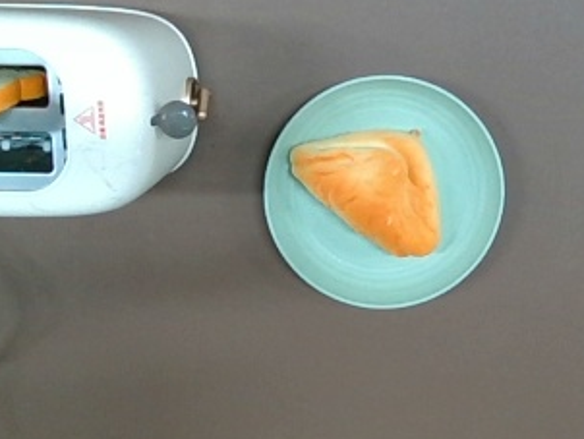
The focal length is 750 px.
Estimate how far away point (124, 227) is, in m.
0.647
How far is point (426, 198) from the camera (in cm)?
61.7
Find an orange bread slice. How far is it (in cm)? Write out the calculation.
Position in the image: (374, 176)
Endpoints: (355, 134), (377, 244)
Size in pixels = sqrt((377 - 355)^2 + (244 - 134)^2) = 112 px
Physical size: about 9.2 cm
Distance = focal length * physical size / size in pixels = 750 * 9.2 / 112 = 61.6 cm
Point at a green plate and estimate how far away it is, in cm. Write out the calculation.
Position in the image: (329, 258)
Endpoints: (300, 275), (467, 108)
Size in pixels = sqrt((467 - 300)^2 + (275 - 108)^2) = 236 px
Physical size: about 19.8 cm
Distance = focal length * physical size / size in pixels = 750 * 19.8 / 236 = 62.9 cm
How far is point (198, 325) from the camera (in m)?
0.671
